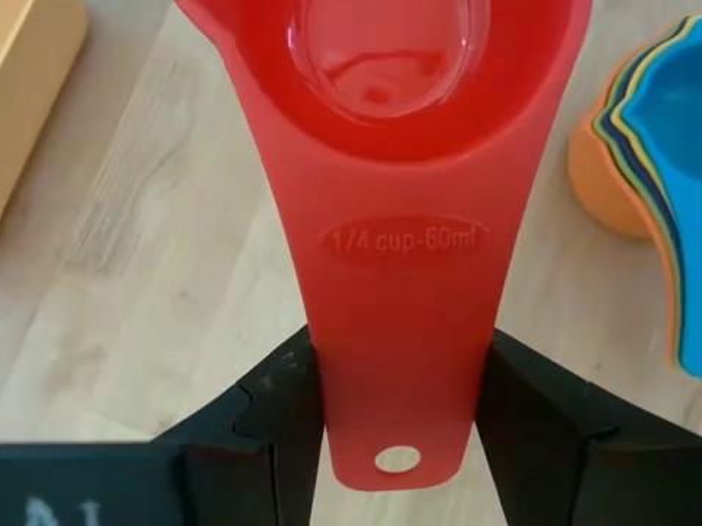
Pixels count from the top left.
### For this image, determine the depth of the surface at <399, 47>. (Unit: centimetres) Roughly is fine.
9 cm

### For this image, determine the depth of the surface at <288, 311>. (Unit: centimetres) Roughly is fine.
25 cm

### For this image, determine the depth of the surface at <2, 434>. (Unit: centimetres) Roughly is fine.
25 cm

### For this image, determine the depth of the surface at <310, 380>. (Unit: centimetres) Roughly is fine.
8 cm

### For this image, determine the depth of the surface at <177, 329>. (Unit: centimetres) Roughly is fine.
25 cm

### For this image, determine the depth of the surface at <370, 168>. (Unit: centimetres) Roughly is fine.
8 cm

